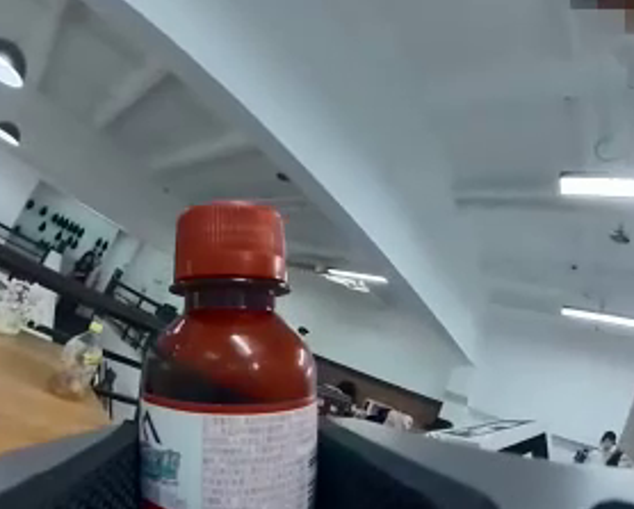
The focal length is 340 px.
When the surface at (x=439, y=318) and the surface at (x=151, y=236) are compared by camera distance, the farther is the surface at (x=151, y=236).
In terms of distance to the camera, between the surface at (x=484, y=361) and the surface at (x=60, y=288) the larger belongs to the surface at (x=484, y=361).
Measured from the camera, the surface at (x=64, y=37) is 327 cm away.
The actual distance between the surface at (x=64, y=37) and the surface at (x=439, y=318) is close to 591 cm.
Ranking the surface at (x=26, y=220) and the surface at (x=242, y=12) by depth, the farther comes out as the surface at (x=26, y=220).
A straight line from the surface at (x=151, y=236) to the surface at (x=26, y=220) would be 279 cm long.
